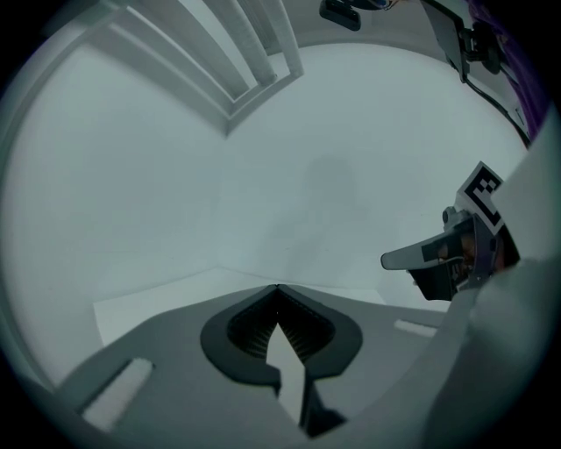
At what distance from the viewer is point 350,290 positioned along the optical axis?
481mm

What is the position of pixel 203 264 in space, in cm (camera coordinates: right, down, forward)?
(-40.4, 21.9, 62.5)

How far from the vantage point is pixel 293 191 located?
597mm

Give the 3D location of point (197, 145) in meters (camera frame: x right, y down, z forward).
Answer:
(-0.416, -0.391, 0.545)

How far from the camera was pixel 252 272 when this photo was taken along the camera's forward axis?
0.651 m

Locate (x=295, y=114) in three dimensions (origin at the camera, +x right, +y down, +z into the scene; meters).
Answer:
(0.084, -0.592, 0.600)

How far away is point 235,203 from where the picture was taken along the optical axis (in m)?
0.696

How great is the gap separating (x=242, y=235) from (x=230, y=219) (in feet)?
0.374

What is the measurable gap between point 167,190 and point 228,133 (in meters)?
0.560

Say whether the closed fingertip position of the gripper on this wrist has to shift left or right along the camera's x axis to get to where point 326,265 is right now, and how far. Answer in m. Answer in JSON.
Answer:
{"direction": "right", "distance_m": 0.191}

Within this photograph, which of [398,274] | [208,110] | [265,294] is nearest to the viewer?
[265,294]

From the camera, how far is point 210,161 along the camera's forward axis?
0.645m

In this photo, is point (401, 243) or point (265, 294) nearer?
point (265, 294)

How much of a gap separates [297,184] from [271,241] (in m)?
0.294

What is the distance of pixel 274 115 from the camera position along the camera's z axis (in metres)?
0.640

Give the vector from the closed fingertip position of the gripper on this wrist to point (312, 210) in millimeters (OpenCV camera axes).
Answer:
(132, -106, 458)

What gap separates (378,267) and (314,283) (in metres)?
0.287

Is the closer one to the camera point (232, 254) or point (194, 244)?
point (194, 244)

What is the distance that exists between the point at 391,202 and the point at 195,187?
892 mm

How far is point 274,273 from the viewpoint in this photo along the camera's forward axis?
2.013ft

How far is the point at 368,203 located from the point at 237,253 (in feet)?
2.226

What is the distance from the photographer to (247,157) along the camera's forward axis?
26.85 inches

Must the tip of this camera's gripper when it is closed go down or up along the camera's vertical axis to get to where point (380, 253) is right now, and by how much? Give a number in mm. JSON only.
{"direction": "down", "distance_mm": 76}

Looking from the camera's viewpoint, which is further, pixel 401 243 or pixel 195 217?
pixel 195 217

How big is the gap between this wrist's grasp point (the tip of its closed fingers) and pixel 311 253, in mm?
479

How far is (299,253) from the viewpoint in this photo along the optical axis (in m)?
0.580

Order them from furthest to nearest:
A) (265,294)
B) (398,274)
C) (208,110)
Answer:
(208,110)
(398,274)
(265,294)
